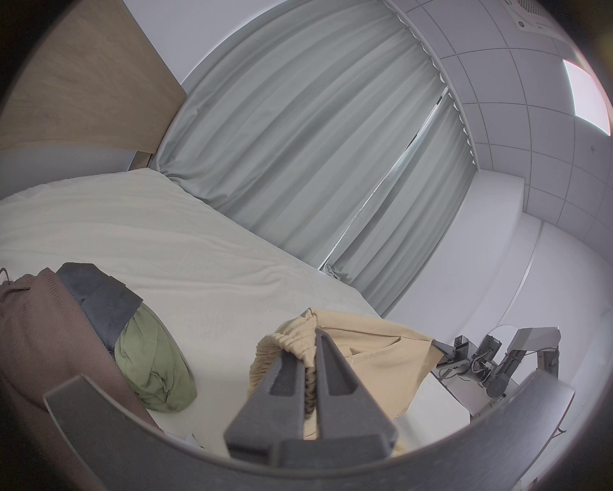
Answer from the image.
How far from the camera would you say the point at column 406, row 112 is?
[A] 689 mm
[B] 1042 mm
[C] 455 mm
B
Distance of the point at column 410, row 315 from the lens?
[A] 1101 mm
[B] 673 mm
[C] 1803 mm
C
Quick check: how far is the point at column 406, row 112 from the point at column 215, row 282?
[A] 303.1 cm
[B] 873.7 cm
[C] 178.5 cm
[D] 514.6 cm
C
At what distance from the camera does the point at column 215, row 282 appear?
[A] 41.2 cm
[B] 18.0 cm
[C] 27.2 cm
A
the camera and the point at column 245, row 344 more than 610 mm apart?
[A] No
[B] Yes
A
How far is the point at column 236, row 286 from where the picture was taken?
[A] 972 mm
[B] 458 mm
B
